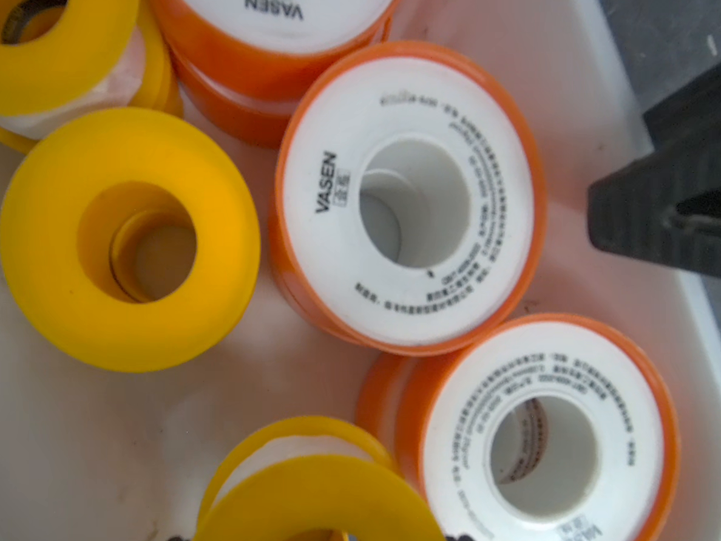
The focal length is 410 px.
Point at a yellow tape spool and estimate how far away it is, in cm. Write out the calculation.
Position in the image: (128, 165)
Edge pixels: (6, 276), (252, 204)
Apparent size = sqrt((252 - 6)^2 + (276 - 204)^2) = 256 px
Physical size ≈ 5.8 cm
Depth = focal length * physical size / apparent size = 410 * 5.8 / 256 = 9.3 cm
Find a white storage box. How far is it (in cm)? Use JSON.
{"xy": [63, 456], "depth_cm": 9.7}
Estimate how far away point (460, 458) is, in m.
0.107
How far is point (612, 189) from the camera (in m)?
0.091
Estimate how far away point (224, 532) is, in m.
0.081
